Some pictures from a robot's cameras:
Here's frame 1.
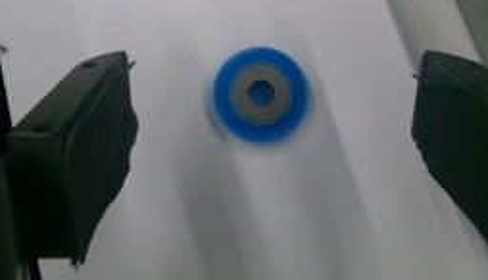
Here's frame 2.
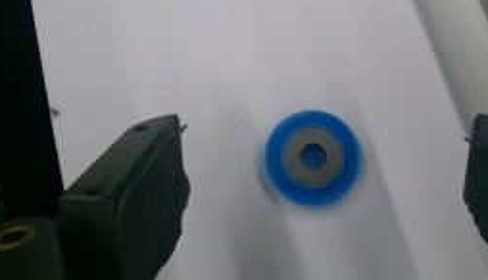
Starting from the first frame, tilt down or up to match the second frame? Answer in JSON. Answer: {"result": "up"}
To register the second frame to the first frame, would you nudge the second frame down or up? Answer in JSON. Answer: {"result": "up"}
